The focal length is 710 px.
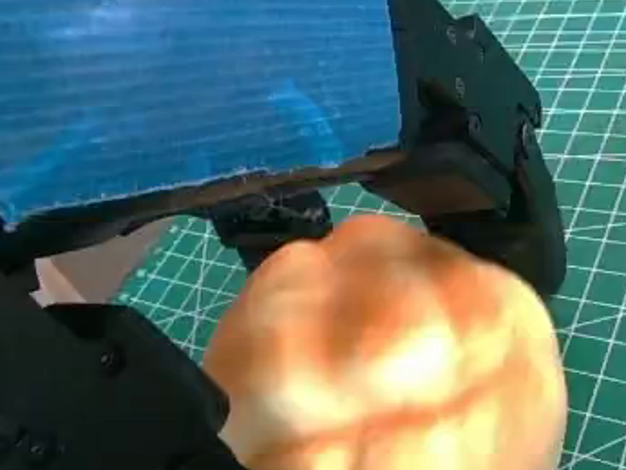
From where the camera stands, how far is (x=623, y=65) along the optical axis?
21.7 cm

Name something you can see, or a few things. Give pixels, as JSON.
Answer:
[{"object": "round browned bread roll", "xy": [391, 409]}]

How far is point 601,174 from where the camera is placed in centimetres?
19.1

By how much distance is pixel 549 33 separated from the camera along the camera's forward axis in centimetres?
24.4

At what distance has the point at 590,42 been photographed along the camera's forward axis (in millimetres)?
232

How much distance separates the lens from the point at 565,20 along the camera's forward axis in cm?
24.5

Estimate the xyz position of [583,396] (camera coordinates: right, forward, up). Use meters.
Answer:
(0.060, 0.150, -0.036)

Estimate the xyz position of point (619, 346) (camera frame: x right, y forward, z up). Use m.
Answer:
(0.070, 0.154, -0.025)

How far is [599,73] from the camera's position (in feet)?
0.720

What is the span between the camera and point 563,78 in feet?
0.737

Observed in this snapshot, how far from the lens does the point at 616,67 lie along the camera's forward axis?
21.8 cm
